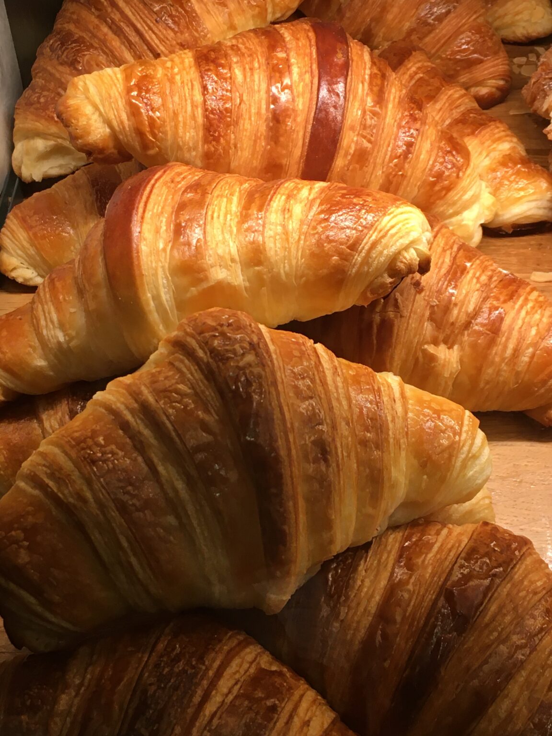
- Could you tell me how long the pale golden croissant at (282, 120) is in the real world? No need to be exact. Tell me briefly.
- close to 14cm
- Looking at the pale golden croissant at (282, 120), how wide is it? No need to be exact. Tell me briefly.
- Approximately 6cm.
